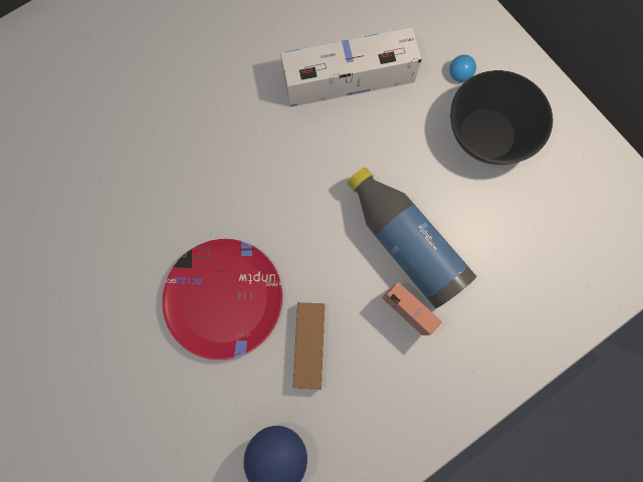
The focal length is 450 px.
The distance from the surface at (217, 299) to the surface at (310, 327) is 11.9 centimeters.
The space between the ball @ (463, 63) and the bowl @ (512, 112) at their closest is 2.3 centimeters.
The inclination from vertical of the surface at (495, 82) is 22°.
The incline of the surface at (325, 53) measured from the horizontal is 0°.
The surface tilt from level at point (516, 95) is 65°.
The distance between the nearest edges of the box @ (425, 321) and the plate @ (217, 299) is 11.7 centimeters.
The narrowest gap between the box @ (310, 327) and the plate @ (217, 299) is 1.8 centimeters.
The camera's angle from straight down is 12°.
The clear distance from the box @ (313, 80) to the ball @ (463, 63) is 4.4 centimeters.
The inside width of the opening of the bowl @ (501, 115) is 11.3 centimeters.
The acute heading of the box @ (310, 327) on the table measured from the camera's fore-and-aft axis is 7°.
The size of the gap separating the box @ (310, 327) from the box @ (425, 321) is 6.8 centimeters.
